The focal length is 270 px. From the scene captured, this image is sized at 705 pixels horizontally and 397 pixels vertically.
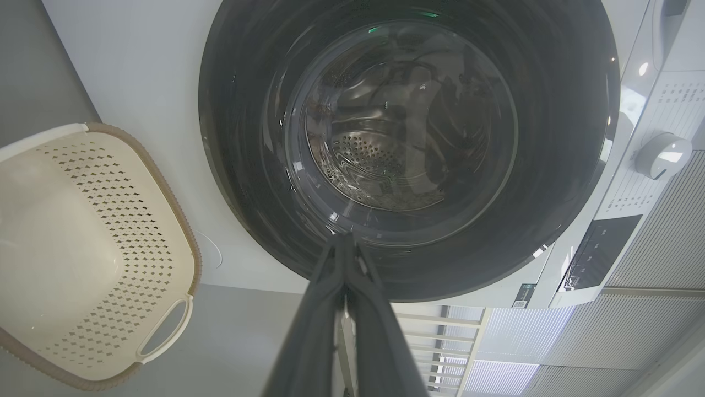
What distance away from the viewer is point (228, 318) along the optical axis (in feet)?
2.31

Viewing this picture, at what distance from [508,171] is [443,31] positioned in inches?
7.01

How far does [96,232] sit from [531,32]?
1.983 ft

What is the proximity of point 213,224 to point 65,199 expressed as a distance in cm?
19.3

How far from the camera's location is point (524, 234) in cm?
33.5

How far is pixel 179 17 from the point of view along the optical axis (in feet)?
0.93

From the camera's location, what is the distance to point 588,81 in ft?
0.76

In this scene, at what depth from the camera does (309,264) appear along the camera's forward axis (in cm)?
40.1

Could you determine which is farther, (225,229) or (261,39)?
(225,229)

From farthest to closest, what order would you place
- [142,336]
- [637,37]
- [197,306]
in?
[197,306] > [142,336] > [637,37]

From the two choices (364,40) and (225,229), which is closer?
(364,40)

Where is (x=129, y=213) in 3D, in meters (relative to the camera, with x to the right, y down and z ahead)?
(-0.327, 0.028, 0.384)

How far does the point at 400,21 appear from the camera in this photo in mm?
267

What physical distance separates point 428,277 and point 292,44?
1.143 feet

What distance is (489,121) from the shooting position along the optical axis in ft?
1.03

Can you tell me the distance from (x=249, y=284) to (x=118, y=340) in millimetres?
212

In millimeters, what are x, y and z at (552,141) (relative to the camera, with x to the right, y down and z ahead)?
(210, -55, 277)

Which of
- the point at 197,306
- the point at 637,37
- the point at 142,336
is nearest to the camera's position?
the point at 637,37

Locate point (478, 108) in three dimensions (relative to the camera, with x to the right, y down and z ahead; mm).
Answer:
(149, -101, 314)

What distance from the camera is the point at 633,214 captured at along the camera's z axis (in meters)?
0.34

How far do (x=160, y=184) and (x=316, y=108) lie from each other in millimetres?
236

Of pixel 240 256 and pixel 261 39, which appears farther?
pixel 240 256

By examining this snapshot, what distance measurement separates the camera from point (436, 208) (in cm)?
38.7
